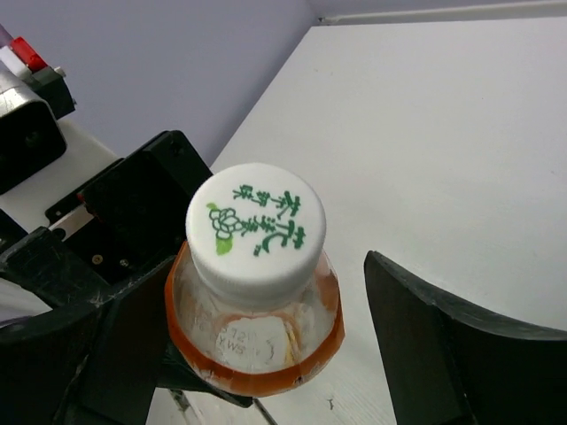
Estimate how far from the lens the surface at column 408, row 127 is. 55.8 cm.
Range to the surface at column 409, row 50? 63.8 cm.
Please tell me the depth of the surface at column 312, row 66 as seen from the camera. 79.5 cm.
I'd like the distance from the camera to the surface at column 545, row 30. 49.7 cm.
